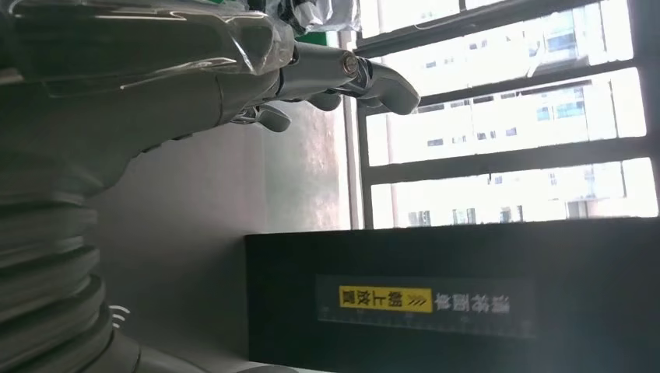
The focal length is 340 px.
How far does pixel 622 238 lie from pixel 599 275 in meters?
0.03

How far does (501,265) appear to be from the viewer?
0.26 meters

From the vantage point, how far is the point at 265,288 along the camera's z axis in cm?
35.2

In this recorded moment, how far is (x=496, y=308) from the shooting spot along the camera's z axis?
25.7cm

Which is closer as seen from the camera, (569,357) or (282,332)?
(569,357)

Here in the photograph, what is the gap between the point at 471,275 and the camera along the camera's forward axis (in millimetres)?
266

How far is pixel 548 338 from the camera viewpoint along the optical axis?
24.1 centimetres

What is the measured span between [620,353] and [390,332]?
15.9 cm

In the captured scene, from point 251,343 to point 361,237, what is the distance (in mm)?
174

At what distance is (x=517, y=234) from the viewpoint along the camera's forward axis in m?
0.26

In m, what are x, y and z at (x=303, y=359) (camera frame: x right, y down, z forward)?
(-0.026, 0.172, 0.326)

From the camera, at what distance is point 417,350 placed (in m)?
0.28

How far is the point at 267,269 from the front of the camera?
35.3 cm

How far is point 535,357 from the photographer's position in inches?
9.61

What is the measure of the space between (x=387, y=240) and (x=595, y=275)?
15.2 cm

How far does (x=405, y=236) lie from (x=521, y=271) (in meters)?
0.09

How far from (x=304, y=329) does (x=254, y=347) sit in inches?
2.67

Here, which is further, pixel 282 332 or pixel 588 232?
pixel 282 332

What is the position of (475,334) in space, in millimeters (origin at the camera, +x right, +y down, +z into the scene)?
(114, 119, 262)

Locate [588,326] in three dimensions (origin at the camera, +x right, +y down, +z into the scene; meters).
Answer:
(0.181, 0.100, 0.233)
